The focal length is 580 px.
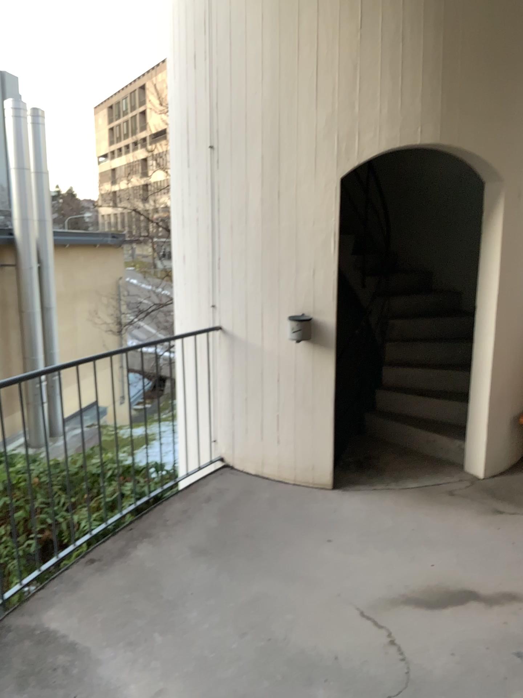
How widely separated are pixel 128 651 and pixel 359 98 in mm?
3092

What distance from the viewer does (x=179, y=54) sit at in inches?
162

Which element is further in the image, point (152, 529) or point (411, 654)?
point (152, 529)

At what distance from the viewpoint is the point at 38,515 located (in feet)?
9.48

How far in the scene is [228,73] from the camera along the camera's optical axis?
3750 millimetres

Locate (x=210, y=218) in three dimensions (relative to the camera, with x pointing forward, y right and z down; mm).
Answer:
(4023, -349, -849)

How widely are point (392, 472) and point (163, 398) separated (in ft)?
5.68

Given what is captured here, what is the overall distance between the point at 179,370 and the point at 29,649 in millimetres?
2310

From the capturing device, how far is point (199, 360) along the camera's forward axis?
4.36 meters

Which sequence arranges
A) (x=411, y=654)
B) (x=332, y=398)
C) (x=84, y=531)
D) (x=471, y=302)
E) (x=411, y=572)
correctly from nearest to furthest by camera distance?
1. (x=411, y=654)
2. (x=411, y=572)
3. (x=84, y=531)
4. (x=471, y=302)
5. (x=332, y=398)

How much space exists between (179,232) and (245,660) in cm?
287

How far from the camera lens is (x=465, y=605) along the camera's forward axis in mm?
2641

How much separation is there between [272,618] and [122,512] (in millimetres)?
1160

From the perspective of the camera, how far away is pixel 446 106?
11.4 feet

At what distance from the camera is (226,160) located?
3852 millimetres

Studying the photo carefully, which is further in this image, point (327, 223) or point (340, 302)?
point (340, 302)

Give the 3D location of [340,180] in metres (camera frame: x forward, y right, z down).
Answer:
(4.32, 0.59, -1.19)

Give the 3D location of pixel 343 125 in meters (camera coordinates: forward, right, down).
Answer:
(3.47, 0.49, -1.28)

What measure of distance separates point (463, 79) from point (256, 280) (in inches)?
68.2

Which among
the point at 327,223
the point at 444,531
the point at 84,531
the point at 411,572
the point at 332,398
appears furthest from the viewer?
the point at 332,398

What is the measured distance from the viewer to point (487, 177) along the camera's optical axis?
3682 mm

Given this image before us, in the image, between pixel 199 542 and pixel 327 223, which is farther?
pixel 327 223

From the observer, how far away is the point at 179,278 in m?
4.31
